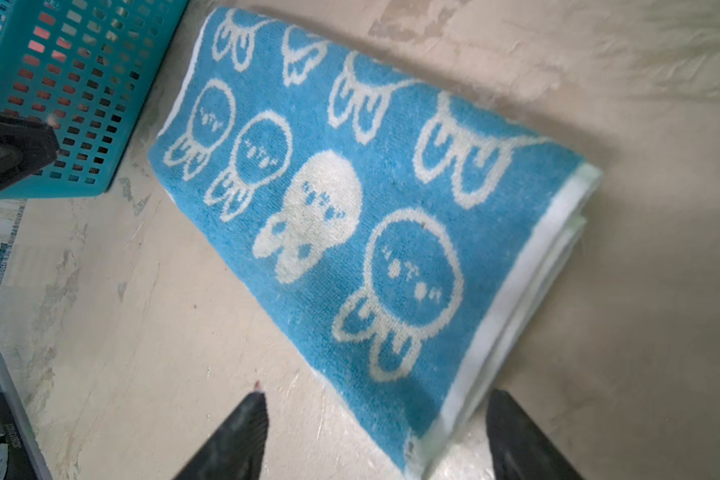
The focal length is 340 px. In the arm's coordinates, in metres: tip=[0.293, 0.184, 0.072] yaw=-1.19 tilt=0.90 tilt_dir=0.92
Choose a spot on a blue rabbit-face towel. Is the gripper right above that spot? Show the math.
Blue rabbit-face towel: at (386, 208)
Spot straight below the gripper: (429, 390)
Gap right in the image ≈ -0.016 m
Gap up in the image ≈ 0.067 m
Image right, in the arm's axes = (cos(yaw), sin(yaw)) = (cos(-1.19), sin(-1.19)) = (0.372, -0.928)
Image up, in the arm's axes = (-sin(yaw), cos(yaw)) = (0.928, 0.372)
Move = gap right · image right + gap up · image up = -0.016 · (0.372, -0.928) + 0.067 · (0.928, 0.372) = (0.056, 0.040) m
New position = tip + move = (0.293, 0.184) + (0.056, 0.040) = (0.349, 0.224) m
Length of the move = √(0.056² + 0.040²) = 0.069 m
Lined up (within 0.02 m)? 0.069 ≥ 0.02, so no
